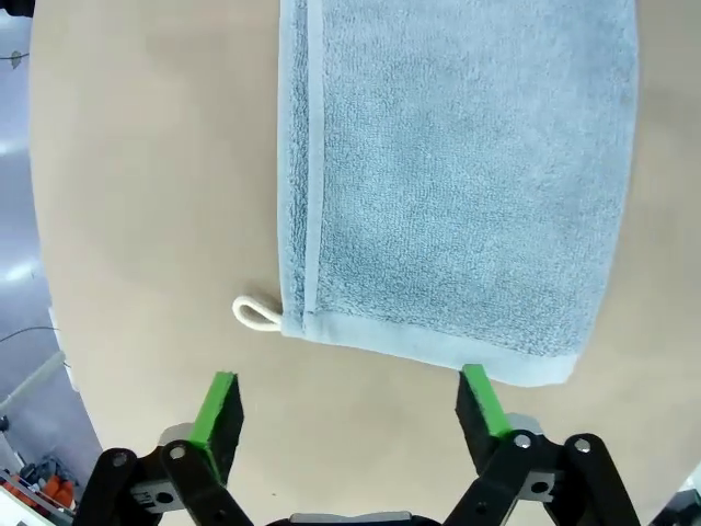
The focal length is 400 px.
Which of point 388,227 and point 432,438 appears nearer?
point 388,227

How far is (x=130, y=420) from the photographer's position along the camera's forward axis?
0.302 metres

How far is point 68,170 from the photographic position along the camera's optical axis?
8.45 inches

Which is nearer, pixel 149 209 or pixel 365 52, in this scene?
pixel 365 52

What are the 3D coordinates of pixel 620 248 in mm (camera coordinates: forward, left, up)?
(181, -147, 12)

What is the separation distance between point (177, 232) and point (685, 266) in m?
0.304

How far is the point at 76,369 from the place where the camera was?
0.958 feet

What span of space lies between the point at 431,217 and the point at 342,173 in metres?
0.049

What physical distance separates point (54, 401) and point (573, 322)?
95.55 inches

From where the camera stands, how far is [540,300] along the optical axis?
7.87 inches

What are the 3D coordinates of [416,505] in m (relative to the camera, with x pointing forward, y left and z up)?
(0.284, -0.055, -0.193)

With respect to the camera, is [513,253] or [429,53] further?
[513,253]

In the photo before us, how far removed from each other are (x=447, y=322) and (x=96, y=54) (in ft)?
0.864

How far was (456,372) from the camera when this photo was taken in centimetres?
22.5

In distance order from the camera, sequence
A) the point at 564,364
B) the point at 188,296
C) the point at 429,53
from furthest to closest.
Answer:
the point at 188,296 > the point at 564,364 > the point at 429,53

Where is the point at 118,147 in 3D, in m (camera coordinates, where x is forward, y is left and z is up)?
(0.203, 0.138, 0.073)

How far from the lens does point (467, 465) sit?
0.842ft

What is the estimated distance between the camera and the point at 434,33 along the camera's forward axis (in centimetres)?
15.7

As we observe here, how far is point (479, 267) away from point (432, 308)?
0.034 metres

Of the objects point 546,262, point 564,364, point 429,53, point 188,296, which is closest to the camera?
point 429,53

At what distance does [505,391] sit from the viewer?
22.7 cm

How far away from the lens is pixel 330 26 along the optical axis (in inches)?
6.40

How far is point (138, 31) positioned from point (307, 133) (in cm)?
12.0
